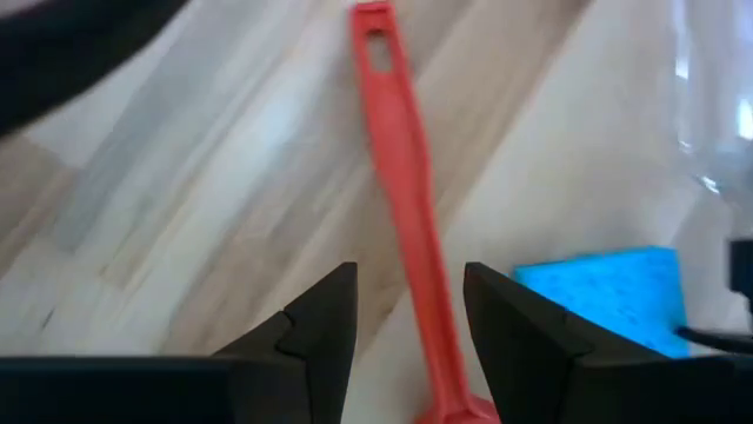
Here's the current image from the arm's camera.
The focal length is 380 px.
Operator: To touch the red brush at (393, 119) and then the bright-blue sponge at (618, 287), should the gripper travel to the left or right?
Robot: Right.
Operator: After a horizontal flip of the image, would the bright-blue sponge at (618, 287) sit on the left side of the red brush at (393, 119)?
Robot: Yes.
